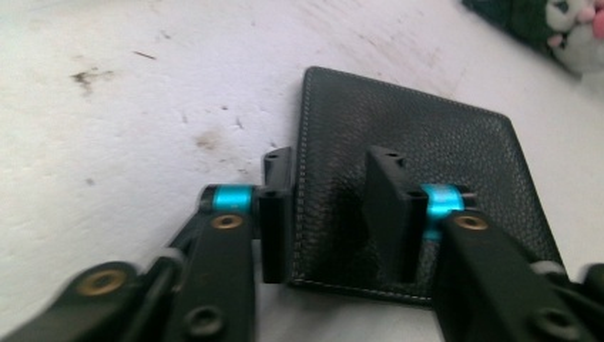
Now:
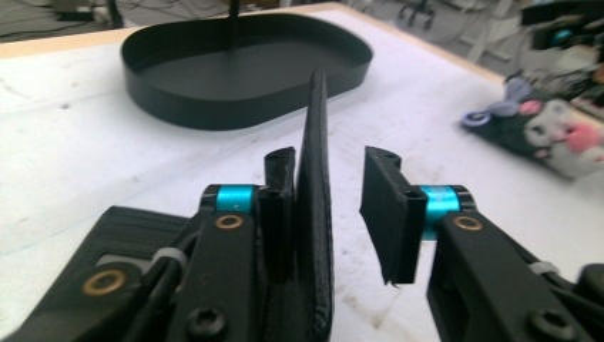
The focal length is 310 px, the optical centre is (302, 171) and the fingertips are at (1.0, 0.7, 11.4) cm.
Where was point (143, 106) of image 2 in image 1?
out of view
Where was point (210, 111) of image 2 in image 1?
out of view
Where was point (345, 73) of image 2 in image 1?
out of view
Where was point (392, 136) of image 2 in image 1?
[376, 2]
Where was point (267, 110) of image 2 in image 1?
out of view
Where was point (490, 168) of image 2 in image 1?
[494, 56]
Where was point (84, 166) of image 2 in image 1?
out of view
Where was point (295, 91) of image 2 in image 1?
out of view
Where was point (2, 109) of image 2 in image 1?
out of view
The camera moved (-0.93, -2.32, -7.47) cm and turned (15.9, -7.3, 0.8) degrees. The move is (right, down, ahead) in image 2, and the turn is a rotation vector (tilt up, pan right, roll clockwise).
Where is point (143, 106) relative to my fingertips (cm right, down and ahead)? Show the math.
Match in image 1: out of view, so can't triangulate
Depth by eye: about 25.6 cm
Right of the camera = (x - centre x) * depth / focal length = (143 - 302) * 25.6 / 310 = -13.1 cm
Down from the camera = (y - centre y) * depth / focal length = (106 - 171) * 25.6 / 310 = -5.4 cm
From the fingertips = (right, down, depth) - fingertips = (-13.1, -5.4, 25.6) - (1.0, 0.7, 11.4) = (-14.1, -6.1, 14.2) cm
Would closing now pinch that exact spot? no
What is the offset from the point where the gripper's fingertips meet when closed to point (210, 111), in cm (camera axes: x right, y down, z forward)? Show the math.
Match in image 1: out of view, so can't triangulate
Depth by eye: about 24.6 cm
Right of the camera = (x - centre x) * depth / focal length = (210 - 302) * 24.6 / 310 = -7.3 cm
Down from the camera = (y - centre y) * depth / focal length = (111 - 171) * 24.6 / 310 = -4.8 cm
From the fingertips = (right, down, depth) - fingertips = (-7.3, -4.8, 24.6) - (1.0, 0.7, 11.4) = (-8.3, -5.5, 13.2) cm
Would closing now pinch that exact spot? no
